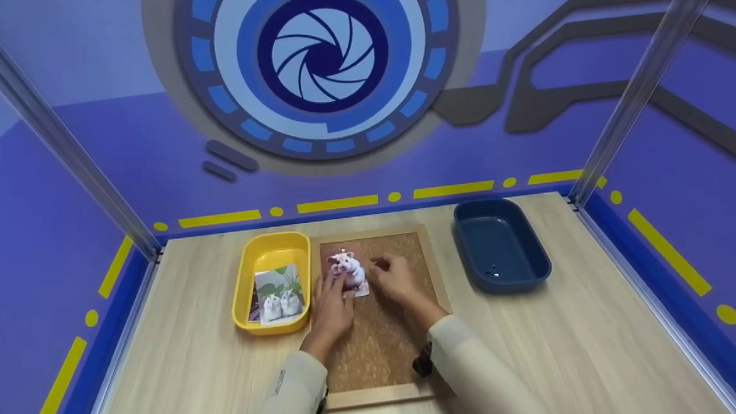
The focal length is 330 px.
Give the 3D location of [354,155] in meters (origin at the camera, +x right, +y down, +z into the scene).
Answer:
(-0.033, -0.125, 0.797)

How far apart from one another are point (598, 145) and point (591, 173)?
0.09m

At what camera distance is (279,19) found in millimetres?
556

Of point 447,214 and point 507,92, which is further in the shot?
point 447,214

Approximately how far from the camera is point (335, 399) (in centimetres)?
61.0

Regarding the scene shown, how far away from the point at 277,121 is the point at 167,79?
216 millimetres

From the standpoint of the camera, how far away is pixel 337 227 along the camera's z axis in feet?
2.96

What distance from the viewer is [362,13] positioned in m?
0.57

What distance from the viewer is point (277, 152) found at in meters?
0.76

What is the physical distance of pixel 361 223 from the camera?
2.998ft

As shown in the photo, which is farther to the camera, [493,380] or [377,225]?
[377,225]

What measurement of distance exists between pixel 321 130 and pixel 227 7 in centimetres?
28.9

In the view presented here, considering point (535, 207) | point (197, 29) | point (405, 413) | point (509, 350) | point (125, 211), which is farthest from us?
point (535, 207)

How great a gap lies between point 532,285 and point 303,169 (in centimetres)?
59.0

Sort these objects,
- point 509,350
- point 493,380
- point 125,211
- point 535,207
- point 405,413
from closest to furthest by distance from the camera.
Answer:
point 493,380 < point 405,413 < point 509,350 < point 125,211 < point 535,207

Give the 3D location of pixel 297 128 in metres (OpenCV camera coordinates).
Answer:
(-0.155, -0.172, 0.725)

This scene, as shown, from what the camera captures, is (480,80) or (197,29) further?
(480,80)

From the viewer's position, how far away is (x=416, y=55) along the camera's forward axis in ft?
2.12

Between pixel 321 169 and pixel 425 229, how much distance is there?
0.31 meters

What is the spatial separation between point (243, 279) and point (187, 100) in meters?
0.40

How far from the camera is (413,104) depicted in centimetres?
72.1

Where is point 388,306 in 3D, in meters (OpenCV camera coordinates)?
(0.044, 0.218, 0.734)

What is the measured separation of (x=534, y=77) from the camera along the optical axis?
28.30 inches
